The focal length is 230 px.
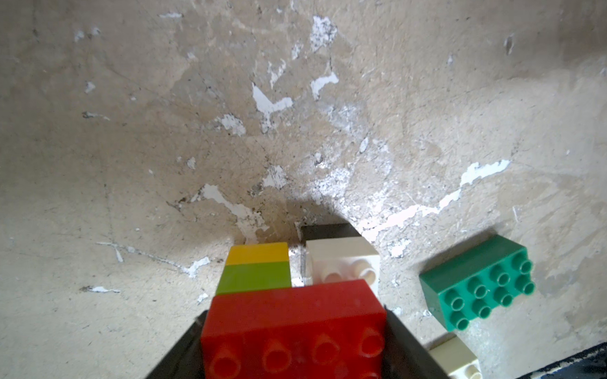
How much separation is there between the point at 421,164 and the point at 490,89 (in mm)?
57

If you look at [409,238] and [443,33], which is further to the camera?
[409,238]

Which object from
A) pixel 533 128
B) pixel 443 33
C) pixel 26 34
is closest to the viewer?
pixel 26 34

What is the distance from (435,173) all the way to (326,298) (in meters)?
0.106

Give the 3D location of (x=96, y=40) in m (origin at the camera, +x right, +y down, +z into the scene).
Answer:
(-0.094, -0.064, 0.105)

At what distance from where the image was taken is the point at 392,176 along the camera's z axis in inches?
5.62

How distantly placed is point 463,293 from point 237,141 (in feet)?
0.530

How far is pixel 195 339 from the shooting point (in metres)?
0.073

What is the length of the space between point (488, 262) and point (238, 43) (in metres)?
0.189

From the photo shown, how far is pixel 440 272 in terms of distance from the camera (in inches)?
6.18

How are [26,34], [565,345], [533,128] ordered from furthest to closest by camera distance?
1. [565,345]
2. [533,128]
3. [26,34]

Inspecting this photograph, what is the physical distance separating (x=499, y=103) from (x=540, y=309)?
0.536 feet

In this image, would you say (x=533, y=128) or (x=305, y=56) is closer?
(x=305, y=56)

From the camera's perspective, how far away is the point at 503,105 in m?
0.145

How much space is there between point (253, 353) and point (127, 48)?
5.25 inches

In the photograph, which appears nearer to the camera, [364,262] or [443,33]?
[364,262]

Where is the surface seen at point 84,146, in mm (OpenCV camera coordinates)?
(-108, -20, 113)

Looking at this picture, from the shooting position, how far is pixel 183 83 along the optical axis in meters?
0.114

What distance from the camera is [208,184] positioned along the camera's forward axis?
12.6 centimetres

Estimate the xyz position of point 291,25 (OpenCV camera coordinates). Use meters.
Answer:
(-0.006, -0.077, 0.117)

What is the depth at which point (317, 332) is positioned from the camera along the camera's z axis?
77 mm

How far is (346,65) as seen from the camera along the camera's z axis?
0.410 feet

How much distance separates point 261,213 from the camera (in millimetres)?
134
